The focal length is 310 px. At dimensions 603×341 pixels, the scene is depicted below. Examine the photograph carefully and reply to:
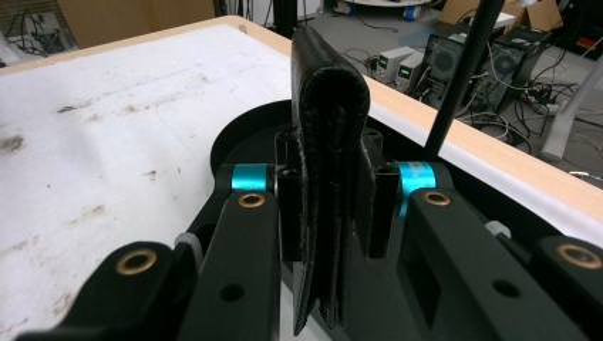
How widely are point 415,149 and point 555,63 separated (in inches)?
94.21

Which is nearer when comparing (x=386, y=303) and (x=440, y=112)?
(x=386, y=303)

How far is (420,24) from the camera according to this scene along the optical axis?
2426mm

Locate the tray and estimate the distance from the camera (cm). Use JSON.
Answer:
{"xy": [235, 141], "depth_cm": 29.3}

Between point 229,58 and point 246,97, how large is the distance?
0.377ft

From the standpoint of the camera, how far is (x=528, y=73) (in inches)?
57.09

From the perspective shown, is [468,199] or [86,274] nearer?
[86,274]

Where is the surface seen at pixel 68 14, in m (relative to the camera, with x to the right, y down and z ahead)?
(-1.103, -0.737, 1.456)

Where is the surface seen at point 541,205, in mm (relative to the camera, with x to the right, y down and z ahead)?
(204, 30, 262)

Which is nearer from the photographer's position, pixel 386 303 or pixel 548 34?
pixel 386 303

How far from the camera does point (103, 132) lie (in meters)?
0.316

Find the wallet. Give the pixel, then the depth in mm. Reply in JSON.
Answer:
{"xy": [327, 107], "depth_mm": 86}

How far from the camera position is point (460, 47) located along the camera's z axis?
4.154 feet

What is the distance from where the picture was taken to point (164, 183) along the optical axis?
0.266 meters

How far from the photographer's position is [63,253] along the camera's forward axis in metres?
0.215

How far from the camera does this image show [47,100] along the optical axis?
0.361 m

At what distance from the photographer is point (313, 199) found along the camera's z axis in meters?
0.092

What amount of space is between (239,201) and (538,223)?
0.726ft

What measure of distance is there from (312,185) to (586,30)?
2.907m
